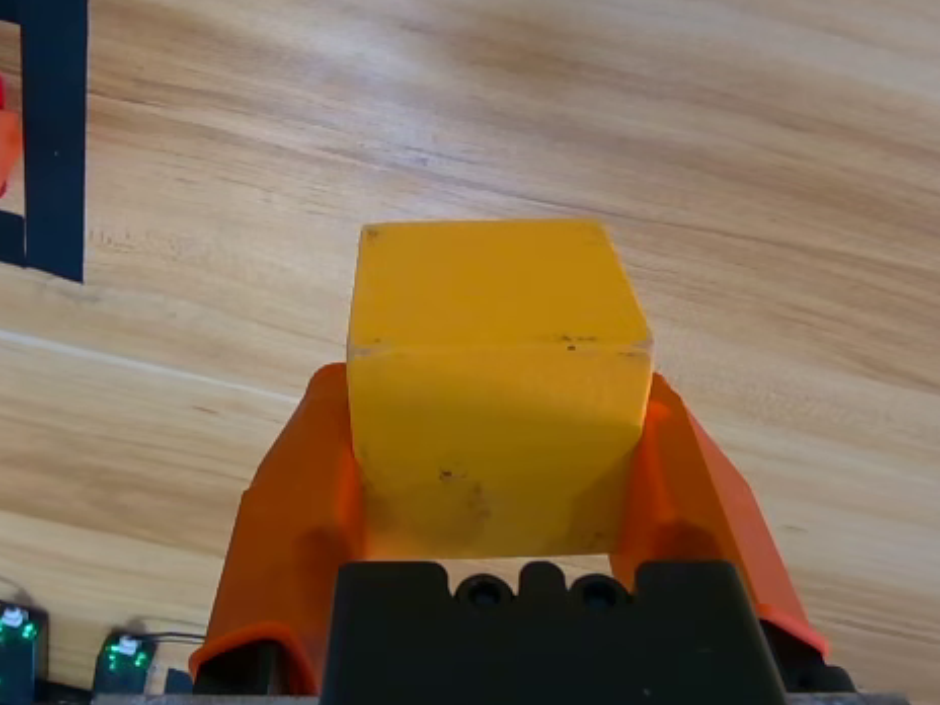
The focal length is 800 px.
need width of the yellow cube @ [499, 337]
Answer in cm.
roughly 4 centimeters
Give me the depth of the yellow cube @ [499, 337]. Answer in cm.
It's about 11 centimeters away.
